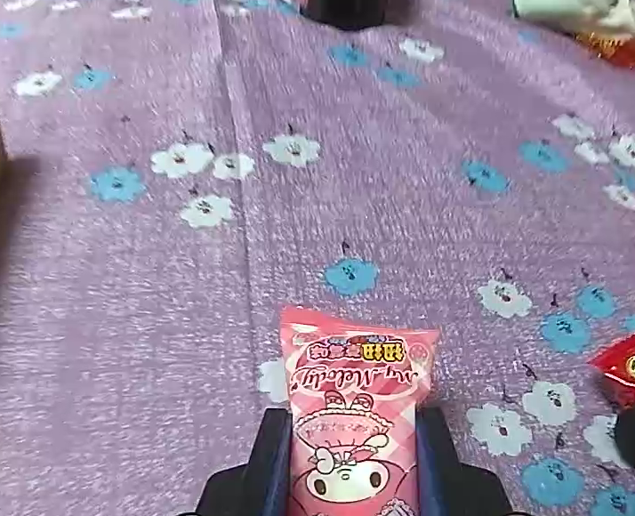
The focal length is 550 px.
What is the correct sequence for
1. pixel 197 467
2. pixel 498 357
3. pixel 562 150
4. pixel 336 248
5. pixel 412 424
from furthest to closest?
1. pixel 562 150
2. pixel 336 248
3. pixel 498 357
4. pixel 197 467
5. pixel 412 424

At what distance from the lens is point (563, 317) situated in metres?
0.194

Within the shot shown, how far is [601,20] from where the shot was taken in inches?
13.67

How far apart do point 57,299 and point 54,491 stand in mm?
69

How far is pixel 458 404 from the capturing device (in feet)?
0.543

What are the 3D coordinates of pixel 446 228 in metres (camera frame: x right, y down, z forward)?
(0.052, -0.012, 0.218)

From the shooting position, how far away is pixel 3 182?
0.209m

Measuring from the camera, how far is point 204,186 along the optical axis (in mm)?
219

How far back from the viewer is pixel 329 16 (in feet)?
1.048

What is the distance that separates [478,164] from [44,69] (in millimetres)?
240

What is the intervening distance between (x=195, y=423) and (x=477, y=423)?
8.6cm

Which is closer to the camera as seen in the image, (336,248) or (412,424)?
(412,424)

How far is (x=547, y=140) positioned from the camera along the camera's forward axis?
0.901 feet

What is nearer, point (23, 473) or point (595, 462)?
point (23, 473)

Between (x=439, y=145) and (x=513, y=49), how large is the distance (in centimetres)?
12.5

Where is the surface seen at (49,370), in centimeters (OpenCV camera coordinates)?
(-8.5, 3.5, 15.7)

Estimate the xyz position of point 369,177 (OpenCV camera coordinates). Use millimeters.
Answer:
(22, -35, 235)

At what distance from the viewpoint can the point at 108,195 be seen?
0.211m

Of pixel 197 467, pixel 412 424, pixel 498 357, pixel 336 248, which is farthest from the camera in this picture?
pixel 336 248

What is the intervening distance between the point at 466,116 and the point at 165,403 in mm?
211

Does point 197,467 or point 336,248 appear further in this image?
point 336,248

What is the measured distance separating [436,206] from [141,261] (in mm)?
120

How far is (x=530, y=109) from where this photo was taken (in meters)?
0.293
